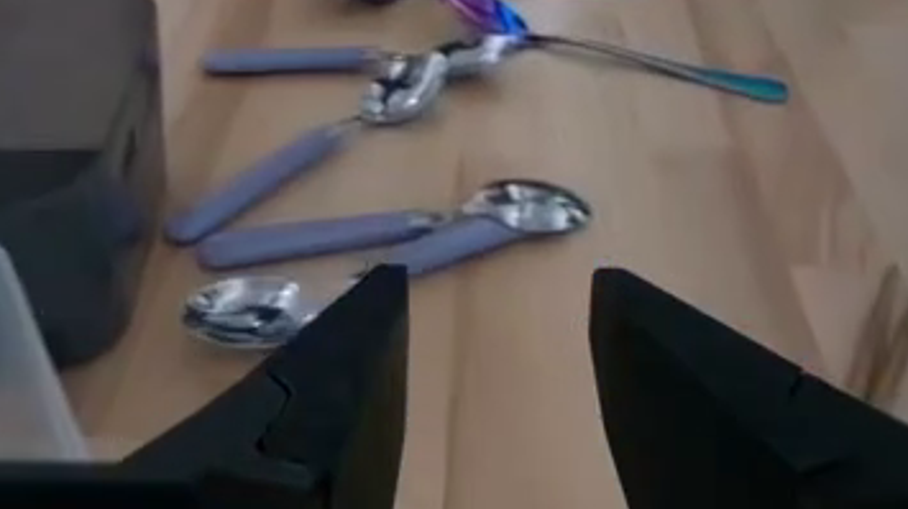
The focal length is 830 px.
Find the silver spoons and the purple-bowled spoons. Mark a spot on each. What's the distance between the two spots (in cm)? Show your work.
Silver spoons: pixel (377, 223), depth ≈ 34.8 cm
Purple-bowled spoons: pixel (487, 8), depth ≈ 46.6 cm
Offset in the image plane ≈ 12.5 cm
Depth offset = 46.6 - 34.8 = 11.8 cm
Straight-line distance = sqrt(offset in the image plane^2 + depth offset^2) = sqrt(12.5^2 + 11.8^2) = 17.2 cm
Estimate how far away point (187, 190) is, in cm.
36.5
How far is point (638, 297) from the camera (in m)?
0.093
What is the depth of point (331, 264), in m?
0.334
